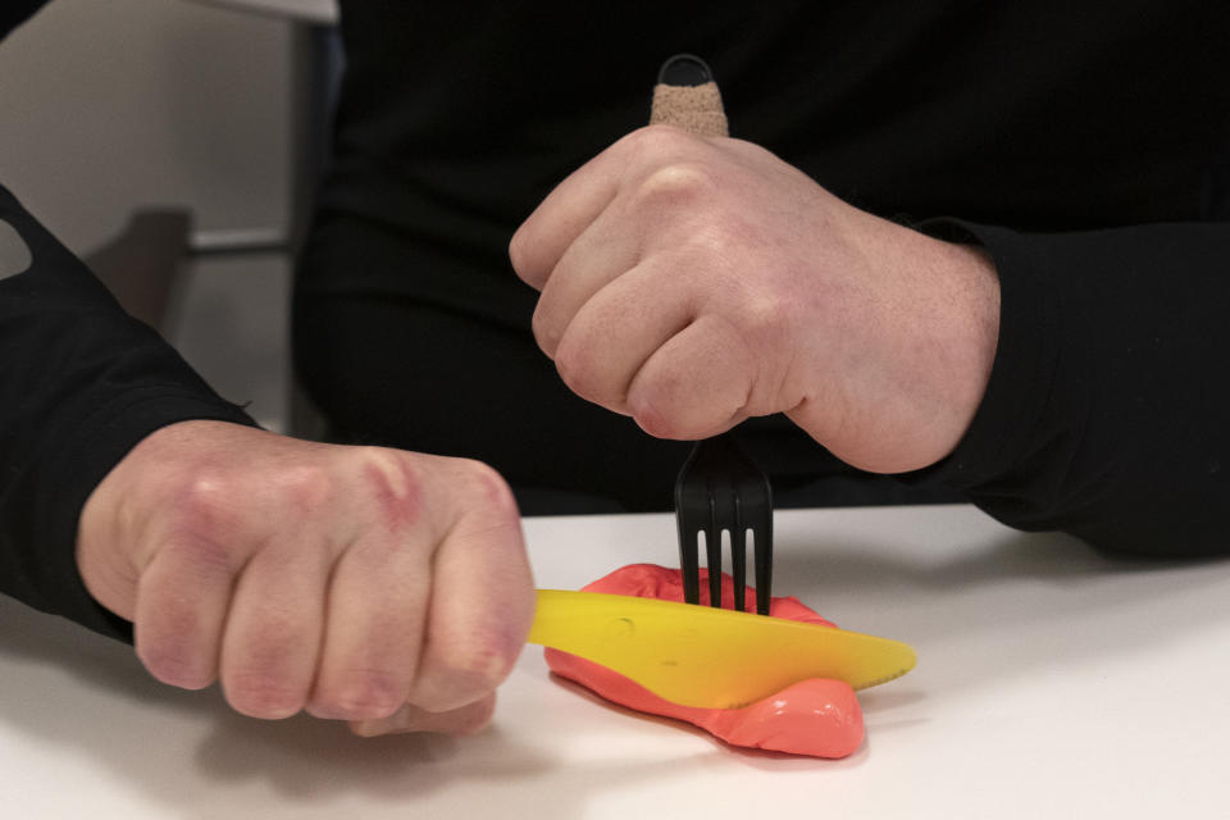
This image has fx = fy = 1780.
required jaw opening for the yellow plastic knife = 25 mm
